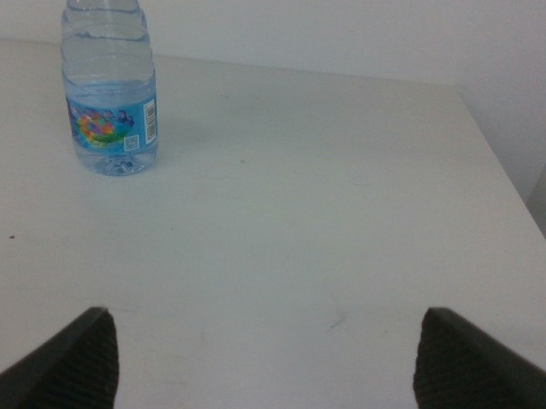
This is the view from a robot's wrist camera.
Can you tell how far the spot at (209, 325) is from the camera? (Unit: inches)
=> 11.5 inches
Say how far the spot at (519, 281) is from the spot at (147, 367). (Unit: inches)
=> 9.8 inches
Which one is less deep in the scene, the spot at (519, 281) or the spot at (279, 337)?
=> the spot at (279, 337)
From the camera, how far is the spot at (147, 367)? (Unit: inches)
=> 10.5 inches
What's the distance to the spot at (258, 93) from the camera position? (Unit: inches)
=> 21.4 inches
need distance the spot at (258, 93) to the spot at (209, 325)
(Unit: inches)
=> 12.3 inches
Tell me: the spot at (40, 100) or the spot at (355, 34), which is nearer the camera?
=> the spot at (40, 100)
